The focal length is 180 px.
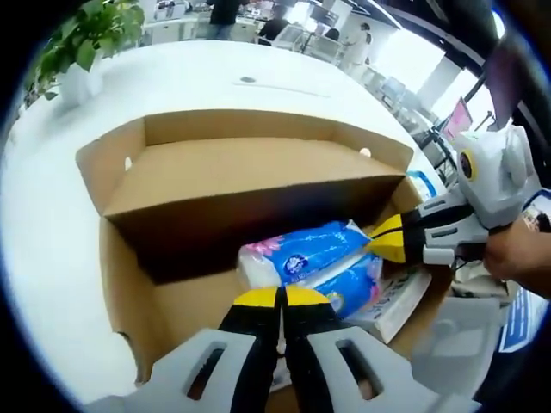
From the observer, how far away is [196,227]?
0.365 ft

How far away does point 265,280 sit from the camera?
121mm

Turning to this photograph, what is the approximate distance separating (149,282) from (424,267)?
0.936ft

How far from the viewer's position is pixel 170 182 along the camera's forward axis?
100mm

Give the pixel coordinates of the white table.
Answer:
[52,224]

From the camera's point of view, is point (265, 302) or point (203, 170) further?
point (203, 170)

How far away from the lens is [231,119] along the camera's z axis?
0.689 feet

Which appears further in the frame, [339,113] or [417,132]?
[417,132]

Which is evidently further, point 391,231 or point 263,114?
point 263,114

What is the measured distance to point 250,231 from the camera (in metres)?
0.15

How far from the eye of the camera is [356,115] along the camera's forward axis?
1.515 feet

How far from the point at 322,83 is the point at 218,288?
0.66 meters

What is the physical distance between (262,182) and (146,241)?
3.51 inches

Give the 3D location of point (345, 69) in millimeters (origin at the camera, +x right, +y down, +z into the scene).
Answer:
(1171, -2516, 2523)

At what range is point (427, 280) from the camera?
0.492ft

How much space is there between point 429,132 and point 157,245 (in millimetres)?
1089

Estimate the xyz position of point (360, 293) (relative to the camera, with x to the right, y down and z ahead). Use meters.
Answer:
(0.070, 0.080, 0.139)

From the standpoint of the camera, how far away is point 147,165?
0.398ft
